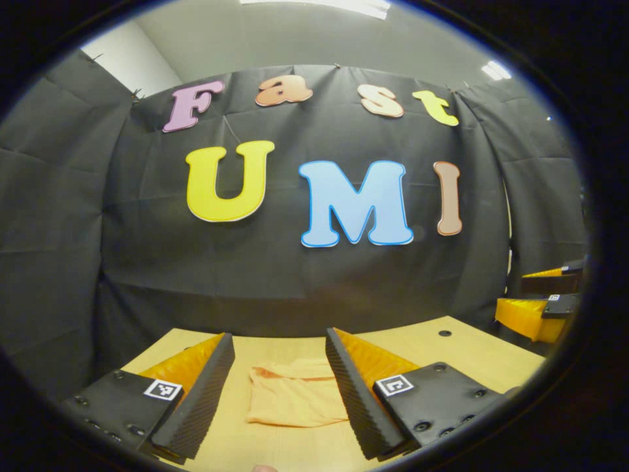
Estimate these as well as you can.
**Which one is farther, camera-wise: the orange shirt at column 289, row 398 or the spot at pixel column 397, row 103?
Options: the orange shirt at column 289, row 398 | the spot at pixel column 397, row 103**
the spot at pixel column 397, row 103

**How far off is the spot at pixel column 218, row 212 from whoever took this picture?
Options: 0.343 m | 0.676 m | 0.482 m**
0.676 m

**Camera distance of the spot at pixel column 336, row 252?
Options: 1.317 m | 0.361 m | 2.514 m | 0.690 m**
0.690 m

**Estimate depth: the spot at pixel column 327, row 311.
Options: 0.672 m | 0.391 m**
0.672 m

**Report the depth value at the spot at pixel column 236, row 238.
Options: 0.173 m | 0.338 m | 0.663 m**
0.663 m

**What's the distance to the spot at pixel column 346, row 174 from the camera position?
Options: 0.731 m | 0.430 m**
0.731 m

